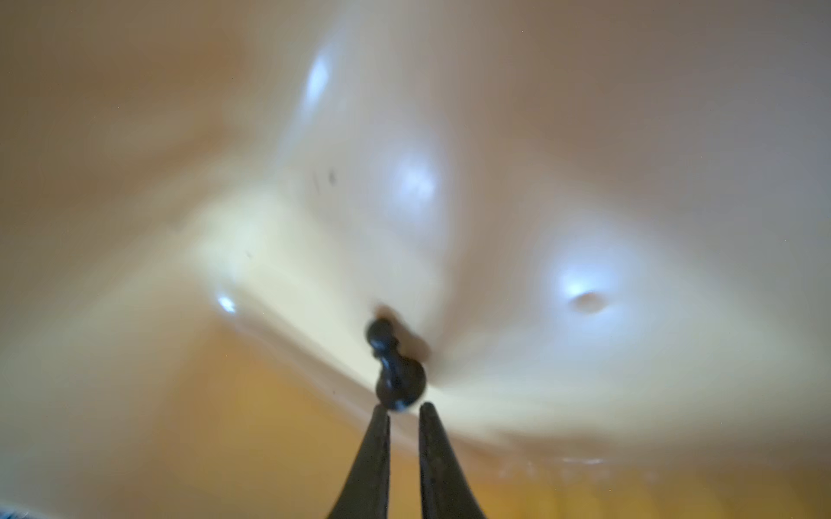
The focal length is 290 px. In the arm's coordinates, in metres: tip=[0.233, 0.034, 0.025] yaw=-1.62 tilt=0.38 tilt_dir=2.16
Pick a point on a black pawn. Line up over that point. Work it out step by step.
Black pawn: pixel (399, 382)
Going straight down, the gripper lands at: (408, 401)
Error right in the image ≈ -0.004 m
Error up in the image ≈ 0.007 m
Image right, in the arm's axes = (cos(yaw), sin(yaw)) = (cos(-1.62), sin(-1.62)) = (-0.049, -0.999)
Image up, in the arm's axes = (-sin(yaw), cos(yaw)) = (0.999, -0.049)
Move = error right × image right + error up × image up = -0.004 × (-0.049, -0.999) + 0.007 × (0.999, -0.049) = (0.007, 0.004) m
Target = tip + move = (0.233, 0.034) + (0.007, 0.004) = (0.240, 0.038) m
Distance to move = √(0.007² + 0.004²) = 0.008 m
Lined up to begin with (within 0.02 m)? 0.008 < 0.02, so yes
